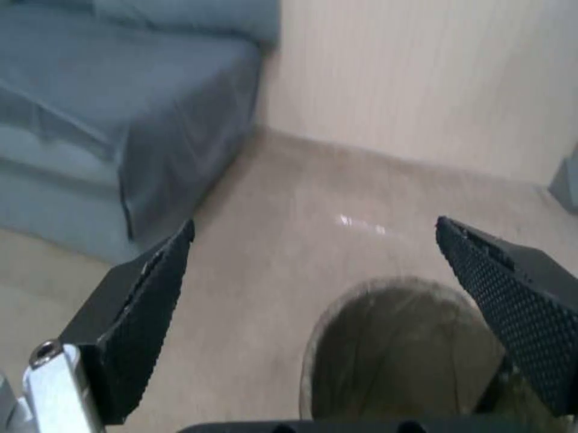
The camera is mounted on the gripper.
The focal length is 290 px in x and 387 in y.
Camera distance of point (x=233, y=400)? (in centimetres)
50.4
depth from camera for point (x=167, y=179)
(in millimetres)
612
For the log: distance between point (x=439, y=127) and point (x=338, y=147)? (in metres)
0.391
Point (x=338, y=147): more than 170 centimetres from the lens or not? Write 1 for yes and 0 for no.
0
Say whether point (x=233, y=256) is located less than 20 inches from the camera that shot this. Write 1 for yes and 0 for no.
0
